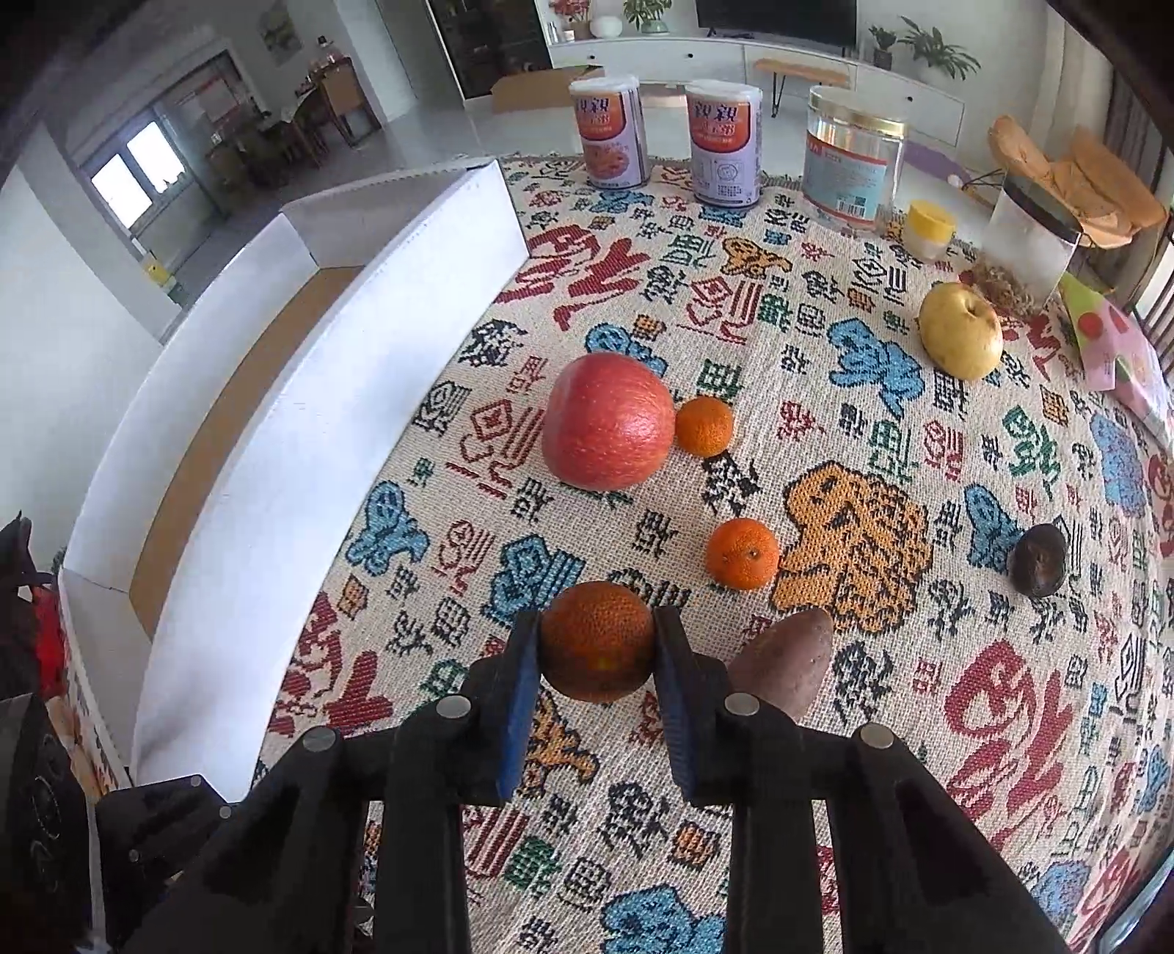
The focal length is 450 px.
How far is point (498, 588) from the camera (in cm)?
22.4
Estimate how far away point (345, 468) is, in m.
0.238
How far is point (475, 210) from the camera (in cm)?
25.5
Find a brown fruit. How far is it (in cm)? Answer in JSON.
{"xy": [596, 641], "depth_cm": 10.3}
